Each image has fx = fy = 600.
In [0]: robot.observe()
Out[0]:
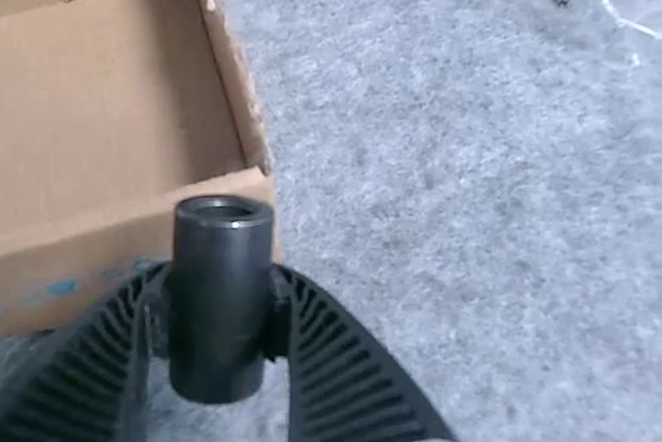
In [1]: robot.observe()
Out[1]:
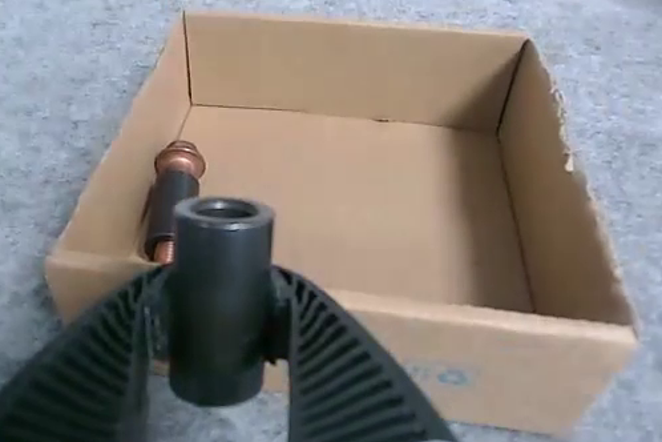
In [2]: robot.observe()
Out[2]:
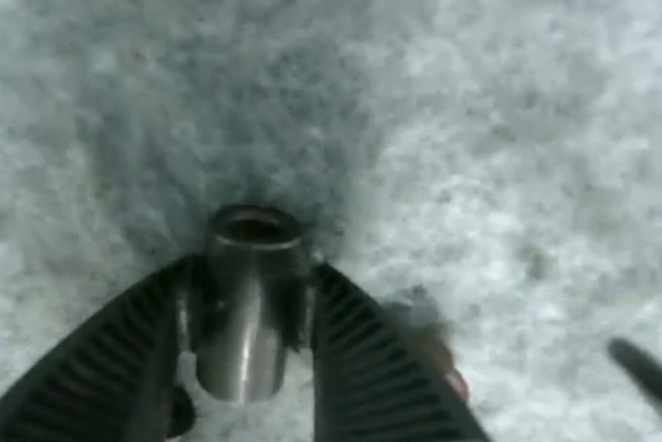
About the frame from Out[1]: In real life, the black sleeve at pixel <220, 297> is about 40 mm long.
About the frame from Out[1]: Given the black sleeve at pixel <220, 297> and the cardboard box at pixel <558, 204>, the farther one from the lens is the cardboard box.
